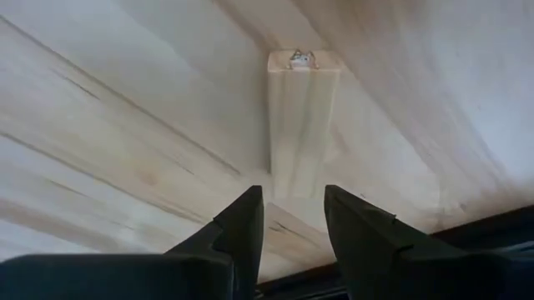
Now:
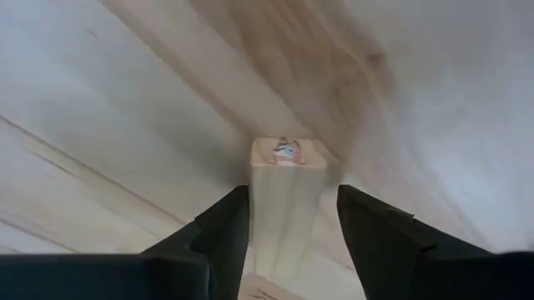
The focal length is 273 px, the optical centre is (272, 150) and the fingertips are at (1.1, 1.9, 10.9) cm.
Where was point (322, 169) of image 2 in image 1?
[336, 73]
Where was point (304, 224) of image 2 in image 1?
[319, 136]
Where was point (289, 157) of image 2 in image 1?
[304, 63]
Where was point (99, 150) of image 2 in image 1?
[123, 72]
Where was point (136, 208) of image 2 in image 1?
[160, 136]
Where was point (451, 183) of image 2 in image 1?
[463, 97]
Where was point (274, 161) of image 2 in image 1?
[290, 67]
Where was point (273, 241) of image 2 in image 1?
[289, 155]
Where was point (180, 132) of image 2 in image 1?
[201, 50]
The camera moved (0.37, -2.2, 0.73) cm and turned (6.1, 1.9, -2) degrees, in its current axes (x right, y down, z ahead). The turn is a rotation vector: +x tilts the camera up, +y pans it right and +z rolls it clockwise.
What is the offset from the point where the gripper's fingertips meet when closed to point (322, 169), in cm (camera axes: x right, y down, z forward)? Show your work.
In image 1: (336, 73)
Lens distortion: small
Without the rotation = (336, 73) rotated by (-6.1, -1.9, 2) degrees = (327, 106)
Disparity in y = 106 - 169 = -63 px
Pixels from centre = 106 - 150 = -44 px
Depth = (focal length * move down - pixels from centre * move ahead) / disparity = (273 * (-2.2) - (-44) * 0.73) / (-63) = (-600.6 - (-32.12)) / (-63) = -568.48 / (-63) = 9.0 cm
Right of the camera = (x - centre x) * depth / focal length = (322 - 272) * 9.0 / 273 = 1.6 cm
Down from the camera = (y - centre y) * depth / focal length = (169 - 150) * 9.0 / 273 = 0.6 cm
Offset = (right, down, depth) - fingertips = (1.6, 0.6, 9.0) - (1.1, 1.9, 10.9) = (0.5, -1.3, -1.9) cm
Between the fingers? no
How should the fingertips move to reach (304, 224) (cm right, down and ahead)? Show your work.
In image 1: (319, 136)
Lens distortion: small
Without the rotation = (319, 136) rotated by (-6.1, -1.9, 2) degrees = (310, 167)
Disparity in y = 167 - 224 = -57 px
Pixels from centre = 167 - 150 = 17 px
Depth = (focal length * move down - pixels from centre * move ahead) / disparity = (273 * (-2.2) - 17 * 0.73) / (-57) = (-600.6 - 12.41) / (-57) = -613.01 / (-57) = 10.8 cm
Right of the camera = (x - centre x) * depth / focal length = (304 - 272) * 10.8 / 273 = 1.3 cm
Down from the camera = (y - centre y) * depth / focal length = (224 - 150) * 10.8 / 273 = 2.9 cm
Offset = (right, down, depth) - fingertips = (1.3, 2.9, 10.8) - (1.1, 1.9, 10.9) = (0.2, 1.0, -0.1) cm
Between the fingers? yes
